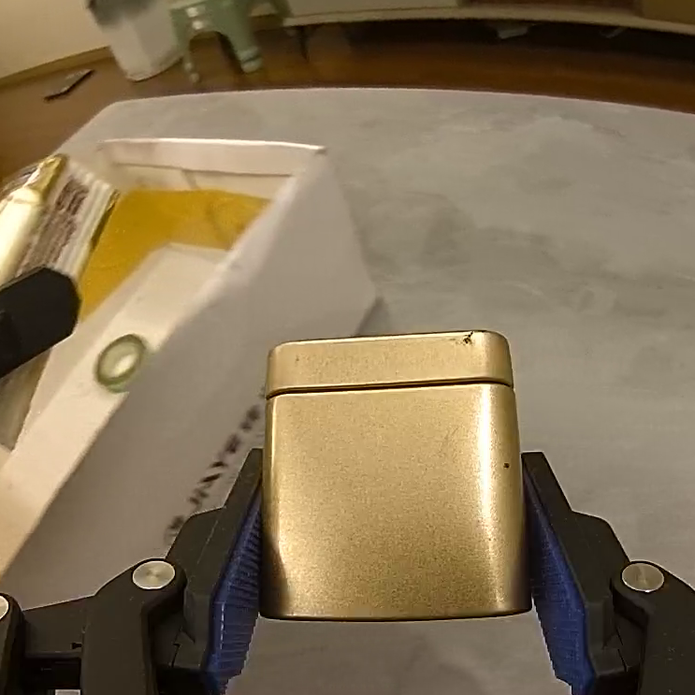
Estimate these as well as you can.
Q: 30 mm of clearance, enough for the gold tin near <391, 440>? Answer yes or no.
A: no
